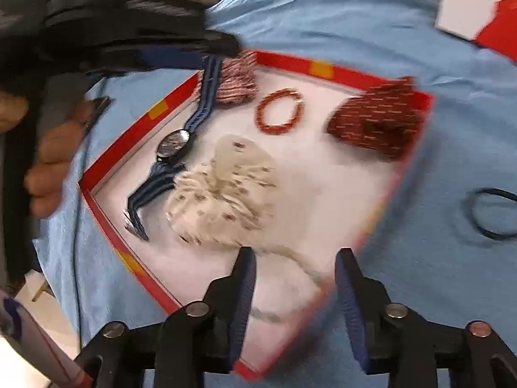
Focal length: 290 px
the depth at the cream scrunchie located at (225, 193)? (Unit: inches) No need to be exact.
Roughly 7 in from the viewpoint.
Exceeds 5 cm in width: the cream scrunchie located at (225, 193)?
Yes.
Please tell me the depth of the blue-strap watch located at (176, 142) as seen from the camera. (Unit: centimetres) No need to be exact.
Roughly 26 cm.
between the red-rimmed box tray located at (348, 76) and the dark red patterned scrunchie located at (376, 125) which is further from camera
The red-rimmed box tray, it's more distant.
